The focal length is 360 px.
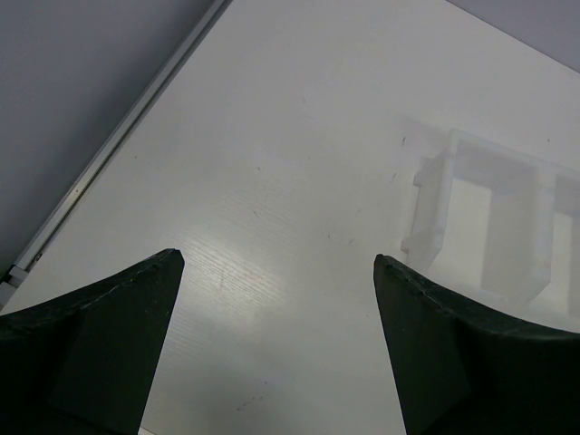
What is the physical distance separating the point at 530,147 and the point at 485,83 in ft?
0.37

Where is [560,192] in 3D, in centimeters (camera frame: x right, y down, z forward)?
(33.0, -3.5, 42.9)

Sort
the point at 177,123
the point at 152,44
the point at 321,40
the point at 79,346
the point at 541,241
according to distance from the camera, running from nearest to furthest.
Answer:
the point at 79,346 < the point at 541,241 < the point at 177,123 < the point at 152,44 < the point at 321,40

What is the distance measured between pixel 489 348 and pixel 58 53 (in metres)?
0.41

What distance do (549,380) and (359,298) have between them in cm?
36.0

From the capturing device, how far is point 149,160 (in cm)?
40.9

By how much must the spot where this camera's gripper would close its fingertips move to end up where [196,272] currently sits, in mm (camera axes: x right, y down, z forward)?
(-95, 39, 236)

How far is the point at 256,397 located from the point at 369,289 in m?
0.17

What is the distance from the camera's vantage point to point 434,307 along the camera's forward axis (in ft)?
0.29

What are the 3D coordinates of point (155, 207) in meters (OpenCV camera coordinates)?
(-0.150, -0.015, 0.397)

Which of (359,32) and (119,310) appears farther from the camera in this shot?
(359,32)

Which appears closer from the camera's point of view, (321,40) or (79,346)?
(79,346)

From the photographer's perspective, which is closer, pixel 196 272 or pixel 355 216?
pixel 196 272

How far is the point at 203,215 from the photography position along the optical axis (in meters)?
0.40

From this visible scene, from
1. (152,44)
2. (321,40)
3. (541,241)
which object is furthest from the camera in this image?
(321,40)

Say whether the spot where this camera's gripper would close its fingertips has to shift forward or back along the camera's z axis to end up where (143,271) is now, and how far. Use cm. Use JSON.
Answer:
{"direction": "back", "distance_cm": 3.4}

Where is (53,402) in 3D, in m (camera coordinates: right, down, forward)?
(-0.048, 0.037, 0.072)

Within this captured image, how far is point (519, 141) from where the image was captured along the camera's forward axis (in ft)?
1.62

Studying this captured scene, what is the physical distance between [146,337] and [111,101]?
40.0 centimetres

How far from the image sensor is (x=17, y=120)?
32.7cm

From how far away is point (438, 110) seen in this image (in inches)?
19.18

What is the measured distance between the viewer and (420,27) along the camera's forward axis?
52.2 cm

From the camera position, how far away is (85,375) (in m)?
0.08

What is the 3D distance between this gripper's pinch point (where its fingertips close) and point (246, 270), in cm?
25.1

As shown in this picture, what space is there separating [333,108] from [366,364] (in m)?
0.31

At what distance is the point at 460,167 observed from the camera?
439 millimetres

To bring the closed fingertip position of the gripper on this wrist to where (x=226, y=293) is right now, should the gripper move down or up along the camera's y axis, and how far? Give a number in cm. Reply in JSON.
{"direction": "down", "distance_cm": 6.1}
